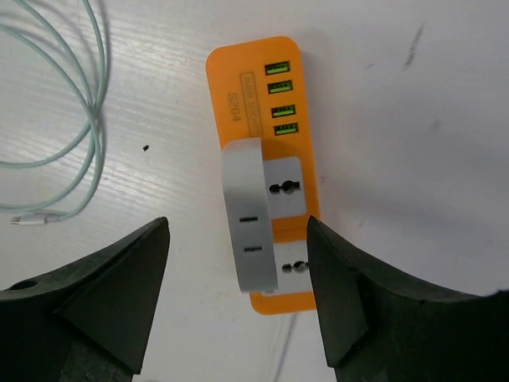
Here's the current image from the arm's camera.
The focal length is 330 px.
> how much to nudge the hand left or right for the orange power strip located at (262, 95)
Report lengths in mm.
My estimate is 12 millimetres right.
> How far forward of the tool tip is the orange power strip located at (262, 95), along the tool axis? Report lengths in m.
About 0.06 metres along the axis.
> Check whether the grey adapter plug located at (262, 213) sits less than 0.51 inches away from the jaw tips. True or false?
False.
